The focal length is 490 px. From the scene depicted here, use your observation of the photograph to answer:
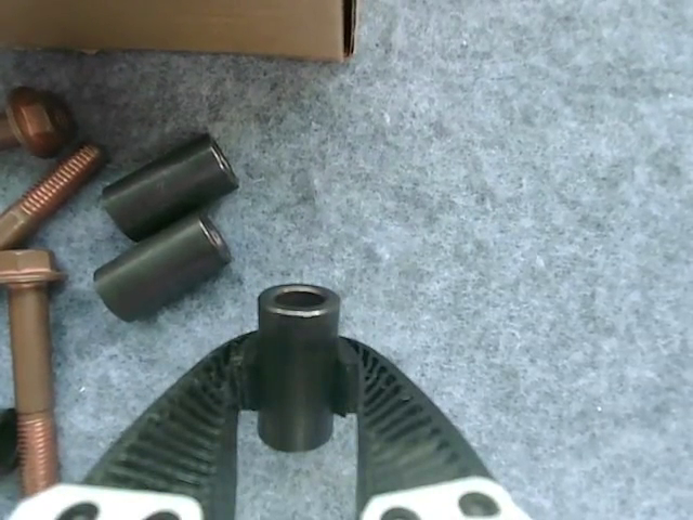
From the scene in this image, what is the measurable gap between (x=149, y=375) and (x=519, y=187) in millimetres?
123

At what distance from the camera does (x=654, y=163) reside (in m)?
0.15

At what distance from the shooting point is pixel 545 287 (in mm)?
144

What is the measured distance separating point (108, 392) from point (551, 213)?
0.464 ft

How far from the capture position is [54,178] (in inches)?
5.58

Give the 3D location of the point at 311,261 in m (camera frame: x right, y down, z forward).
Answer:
(-0.013, 0.000, 0.147)

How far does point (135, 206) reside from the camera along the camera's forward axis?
13.7cm

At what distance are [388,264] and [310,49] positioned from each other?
68mm

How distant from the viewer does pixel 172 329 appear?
146mm

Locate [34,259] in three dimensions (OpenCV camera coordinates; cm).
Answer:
(-8.9, 0.0, 13.6)

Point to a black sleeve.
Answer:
(293, 325)

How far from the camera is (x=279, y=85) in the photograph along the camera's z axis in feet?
0.50

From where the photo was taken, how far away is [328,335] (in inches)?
4.30

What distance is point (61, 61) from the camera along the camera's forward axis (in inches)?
6.08

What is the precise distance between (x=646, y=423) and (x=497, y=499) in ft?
0.29
